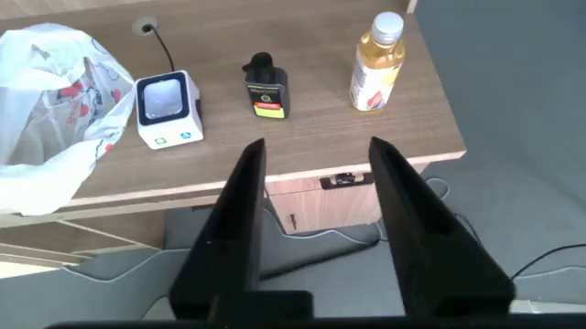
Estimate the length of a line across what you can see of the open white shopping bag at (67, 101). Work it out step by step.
Physical span ≈ 31.1 cm
Edge pixels: (67, 27), (67, 202)
Apparent span = 202 - 27 = 175 px
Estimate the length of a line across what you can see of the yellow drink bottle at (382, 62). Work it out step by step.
Physical span ≈ 6.9 cm
Edge pixels: (355, 57), (401, 66)
Apparent span = √((401 - 355)² + (66 - 57)²) = 47 px
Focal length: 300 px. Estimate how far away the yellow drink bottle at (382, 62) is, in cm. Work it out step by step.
Distance = focal length · physical span / apparent span = 300 · 6.9 / 47 = 44.0 cm
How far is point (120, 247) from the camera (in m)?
1.082
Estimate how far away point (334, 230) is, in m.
1.162
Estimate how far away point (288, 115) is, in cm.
55.7
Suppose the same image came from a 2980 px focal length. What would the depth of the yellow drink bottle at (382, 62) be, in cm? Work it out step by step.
Distance = focal length · physical span / apparent span = 2980 · 6.9 / 47 = 437.5 cm
